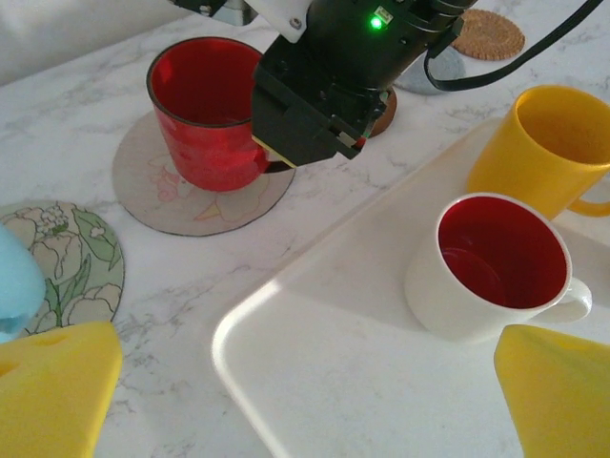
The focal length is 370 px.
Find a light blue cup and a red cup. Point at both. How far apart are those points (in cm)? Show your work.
Light blue cup: at (22, 279), depth ≈ 25.4 cm
Red cup: at (200, 81), depth ≈ 30.0 cm
Offset across the image ≈ 18.9 cm
Depth offset = 30.0 − 25.4 = 4.6 cm
Straight-line distance = √(offset across the image² + depth offset²) = √(18.9² + 4.6²) = 19.5 cm
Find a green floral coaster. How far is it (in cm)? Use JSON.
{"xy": [74, 248], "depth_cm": 31.0}
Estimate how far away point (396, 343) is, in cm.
27.8
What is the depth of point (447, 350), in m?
0.276
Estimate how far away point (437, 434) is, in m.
0.248
